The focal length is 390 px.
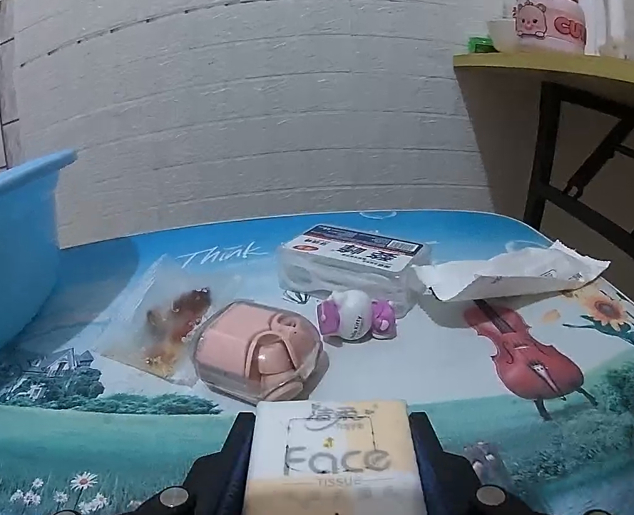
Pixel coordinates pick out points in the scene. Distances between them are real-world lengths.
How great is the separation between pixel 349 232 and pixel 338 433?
0.15m

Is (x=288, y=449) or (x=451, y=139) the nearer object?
(x=288, y=449)

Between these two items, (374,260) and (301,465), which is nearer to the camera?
(301,465)

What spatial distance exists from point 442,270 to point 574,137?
2.255ft

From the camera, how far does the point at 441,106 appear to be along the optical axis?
0.71m

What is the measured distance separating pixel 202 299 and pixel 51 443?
0.10 meters

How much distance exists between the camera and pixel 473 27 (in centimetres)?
63.3

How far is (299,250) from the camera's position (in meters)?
0.21

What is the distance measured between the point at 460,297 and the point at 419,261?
3.8cm

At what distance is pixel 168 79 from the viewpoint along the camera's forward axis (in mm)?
643

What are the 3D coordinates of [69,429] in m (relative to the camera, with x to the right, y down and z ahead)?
(-0.105, 0.066, 0.124)

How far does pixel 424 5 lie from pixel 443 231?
1.875 ft

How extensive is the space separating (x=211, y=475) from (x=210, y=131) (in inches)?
27.95

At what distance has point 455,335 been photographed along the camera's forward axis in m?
0.18

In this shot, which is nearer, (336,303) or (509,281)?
(336,303)

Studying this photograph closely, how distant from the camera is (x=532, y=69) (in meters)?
0.44

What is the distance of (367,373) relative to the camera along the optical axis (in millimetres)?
155

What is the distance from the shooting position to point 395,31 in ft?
2.09

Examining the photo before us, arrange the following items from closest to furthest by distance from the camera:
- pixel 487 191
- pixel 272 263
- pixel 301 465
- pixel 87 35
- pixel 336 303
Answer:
pixel 301 465 → pixel 336 303 → pixel 272 263 → pixel 87 35 → pixel 487 191

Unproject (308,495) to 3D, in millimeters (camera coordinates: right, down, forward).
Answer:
(-2, 56, 79)

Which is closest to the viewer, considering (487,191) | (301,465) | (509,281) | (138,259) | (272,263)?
(301,465)

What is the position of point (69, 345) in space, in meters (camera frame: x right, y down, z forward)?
(-0.139, 0.043, 0.180)

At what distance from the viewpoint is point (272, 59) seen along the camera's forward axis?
65.0 centimetres
